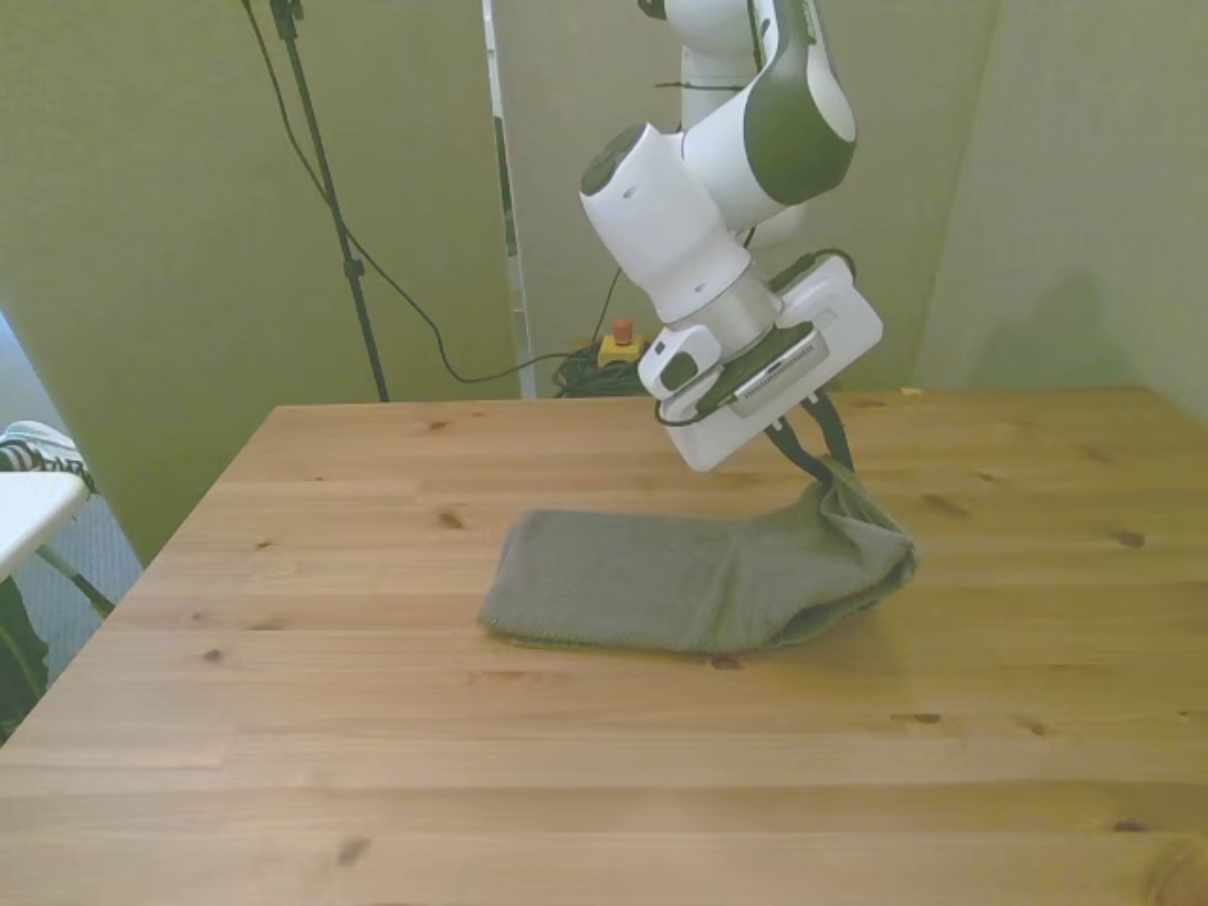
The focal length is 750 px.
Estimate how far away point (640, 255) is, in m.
0.557
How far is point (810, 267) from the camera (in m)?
0.605
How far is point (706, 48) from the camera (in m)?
0.714
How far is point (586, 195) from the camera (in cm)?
56.0
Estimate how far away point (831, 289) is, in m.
0.599
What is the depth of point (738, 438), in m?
0.635
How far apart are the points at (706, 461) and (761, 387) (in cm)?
7.7
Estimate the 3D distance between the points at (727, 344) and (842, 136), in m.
0.169
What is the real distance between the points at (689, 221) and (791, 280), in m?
0.112
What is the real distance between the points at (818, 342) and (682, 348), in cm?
11.8
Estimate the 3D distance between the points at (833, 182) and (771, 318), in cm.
10.9
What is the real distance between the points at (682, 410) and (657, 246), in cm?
13.7
